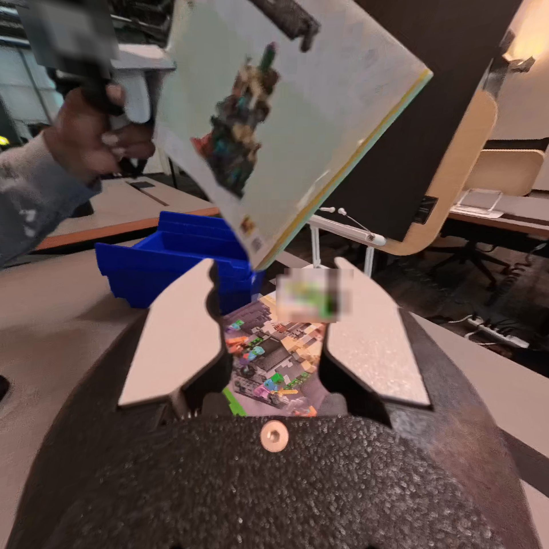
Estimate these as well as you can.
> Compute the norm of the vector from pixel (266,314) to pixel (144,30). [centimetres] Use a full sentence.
The real-world distance between pixel (266,314) and pixel (144,30) is approximately 674.0 cm.
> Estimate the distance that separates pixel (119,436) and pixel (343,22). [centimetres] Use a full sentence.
The distance of pixel (119,436) from pixel (343,22) is about 21.6 cm.
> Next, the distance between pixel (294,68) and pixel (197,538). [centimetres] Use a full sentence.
In the real scene, pixel (294,68) and pixel (197,538) are separated by 21.7 cm, point to point.
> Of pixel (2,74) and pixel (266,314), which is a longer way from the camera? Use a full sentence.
Of pixel (2,74) and pixel (266,314), the more distant from the viewpoint is pixel (2,74).
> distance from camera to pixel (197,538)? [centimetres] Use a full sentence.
Along the camera's viewing axis, pixel (197,538) is 3.7 cm out.
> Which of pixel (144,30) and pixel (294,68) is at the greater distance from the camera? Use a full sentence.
Given pixel (144,30) and pixel (294,68), the farther one from the lens is pixel (144,30).
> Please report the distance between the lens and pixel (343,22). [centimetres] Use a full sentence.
Measured from the camera, pixel (343,22) is 13.5 cm away.
